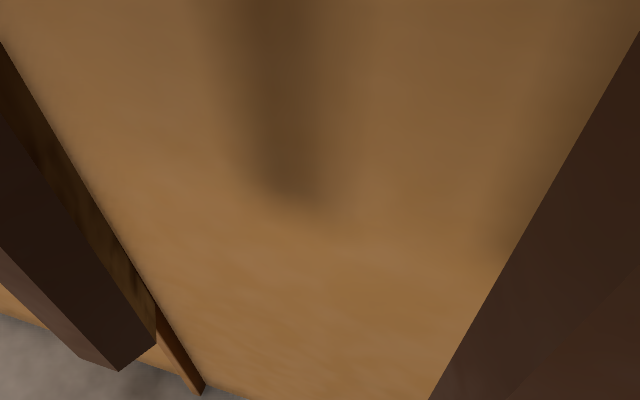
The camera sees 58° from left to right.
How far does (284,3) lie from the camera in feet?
0.625

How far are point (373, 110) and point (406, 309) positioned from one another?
0.542 feet

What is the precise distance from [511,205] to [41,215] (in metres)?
0.178

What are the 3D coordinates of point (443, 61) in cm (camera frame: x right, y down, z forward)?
(4.1, -4.5, 18.8)

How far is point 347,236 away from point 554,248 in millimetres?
227

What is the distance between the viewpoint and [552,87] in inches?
7.17

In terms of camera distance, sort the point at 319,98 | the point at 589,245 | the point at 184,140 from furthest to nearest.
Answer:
the point at 184,140 → the point at 319,98 → the point at 589,245

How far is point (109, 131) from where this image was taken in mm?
293

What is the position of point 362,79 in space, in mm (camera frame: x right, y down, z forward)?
(15, -43, 206)

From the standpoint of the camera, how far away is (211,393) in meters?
0.683

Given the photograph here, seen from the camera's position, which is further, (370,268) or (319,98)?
(370,268)

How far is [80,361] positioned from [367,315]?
19.15 inches

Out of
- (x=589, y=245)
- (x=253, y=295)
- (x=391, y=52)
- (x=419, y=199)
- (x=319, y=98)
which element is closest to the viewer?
(x=589, y=245)

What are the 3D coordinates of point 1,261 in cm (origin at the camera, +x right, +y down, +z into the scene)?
(-7.3, 1.4, 13.1)

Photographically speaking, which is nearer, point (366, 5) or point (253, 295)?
point (366, 5)

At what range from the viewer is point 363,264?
12.50 inches

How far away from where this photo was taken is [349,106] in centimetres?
22.0

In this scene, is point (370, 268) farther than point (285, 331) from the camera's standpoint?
No

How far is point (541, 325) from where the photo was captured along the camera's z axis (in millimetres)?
79

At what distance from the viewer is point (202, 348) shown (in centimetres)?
56.4

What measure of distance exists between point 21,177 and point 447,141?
150mm

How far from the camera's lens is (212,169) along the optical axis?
11.39 inches

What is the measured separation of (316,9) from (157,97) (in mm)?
100
